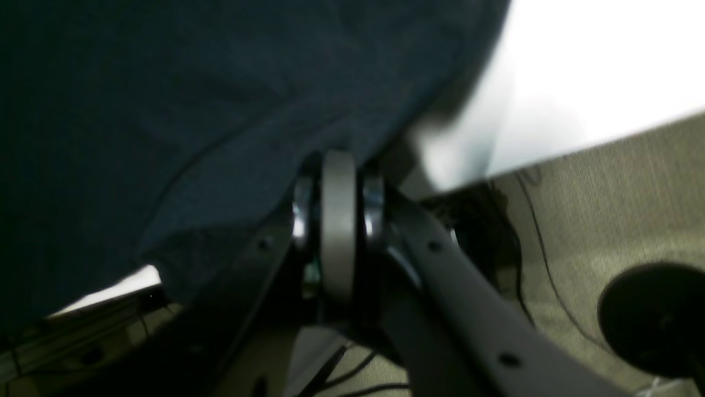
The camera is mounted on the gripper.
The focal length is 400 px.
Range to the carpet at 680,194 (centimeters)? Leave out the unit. 69.1
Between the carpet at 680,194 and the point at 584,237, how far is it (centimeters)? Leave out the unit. 16.5
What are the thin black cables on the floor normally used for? Carrying power or signals
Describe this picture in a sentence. A dark gripper is at a piece of dark fabric that lies over a white surface, with a beige floor and black cables beyond the edge.
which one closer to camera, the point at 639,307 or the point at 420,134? point at 420,134
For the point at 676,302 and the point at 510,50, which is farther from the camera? point at 676,302
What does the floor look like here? The floor is beige or greyish-brown and looks like carpet.
